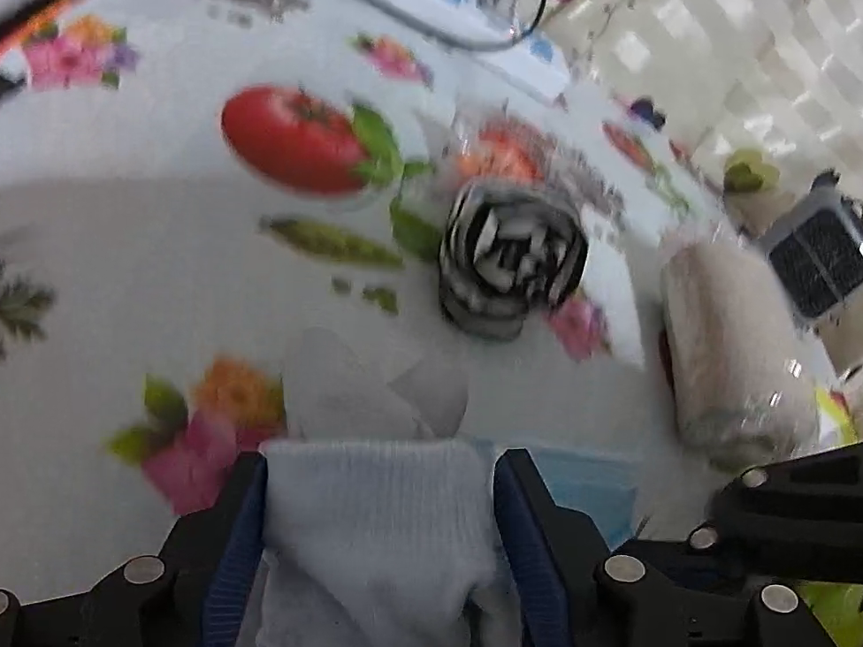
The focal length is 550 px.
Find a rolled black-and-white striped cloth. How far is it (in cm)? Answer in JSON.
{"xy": [512, 254], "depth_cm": 19.7}
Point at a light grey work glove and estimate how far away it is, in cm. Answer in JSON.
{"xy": [384, 545], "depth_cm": 10.5}
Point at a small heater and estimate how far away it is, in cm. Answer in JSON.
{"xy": [821, 258], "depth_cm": 42.2}
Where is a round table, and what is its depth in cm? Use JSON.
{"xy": [74, 271], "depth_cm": 13.7}
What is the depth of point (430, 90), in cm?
29.4
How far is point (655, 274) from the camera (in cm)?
31.7
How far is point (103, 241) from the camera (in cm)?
14.6
